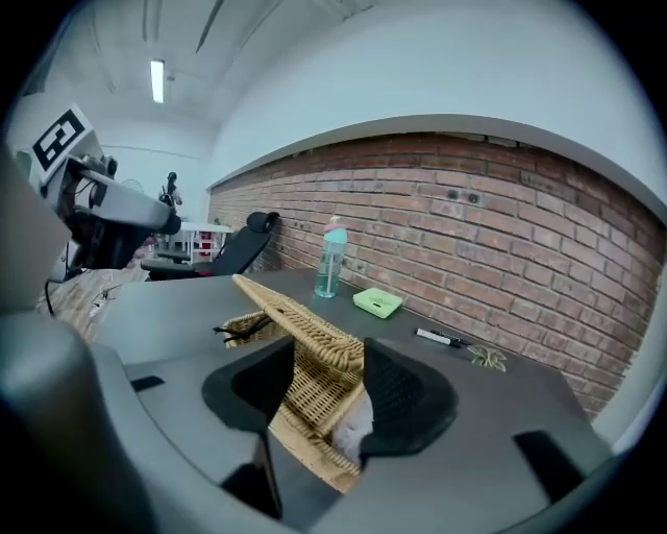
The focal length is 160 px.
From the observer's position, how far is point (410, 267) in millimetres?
556

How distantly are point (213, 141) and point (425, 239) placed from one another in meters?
4.903

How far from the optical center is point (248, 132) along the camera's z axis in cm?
123.2

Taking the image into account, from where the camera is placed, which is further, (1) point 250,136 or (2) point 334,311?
(1) point 250,136

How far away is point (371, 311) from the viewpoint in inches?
18.86

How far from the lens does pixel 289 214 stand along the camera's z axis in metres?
1.011

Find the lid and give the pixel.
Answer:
[303,319]

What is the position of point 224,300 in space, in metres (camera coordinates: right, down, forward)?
(-0.298, 0.105, 0.379)

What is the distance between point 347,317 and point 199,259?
3280mm

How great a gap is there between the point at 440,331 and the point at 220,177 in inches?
114.88

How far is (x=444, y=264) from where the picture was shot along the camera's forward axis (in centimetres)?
47.9

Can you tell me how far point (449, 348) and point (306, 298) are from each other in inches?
18.02

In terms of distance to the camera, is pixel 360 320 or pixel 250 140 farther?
pixel 250 140

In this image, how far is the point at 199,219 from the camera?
3126 mm

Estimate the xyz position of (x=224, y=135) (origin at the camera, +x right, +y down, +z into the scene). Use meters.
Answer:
(-1.987, -2.354, 2.072)

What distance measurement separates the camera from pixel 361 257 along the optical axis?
27.07 inches

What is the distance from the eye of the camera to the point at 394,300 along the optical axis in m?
0.533

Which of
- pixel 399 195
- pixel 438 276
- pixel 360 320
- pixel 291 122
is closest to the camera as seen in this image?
pixel 360 320
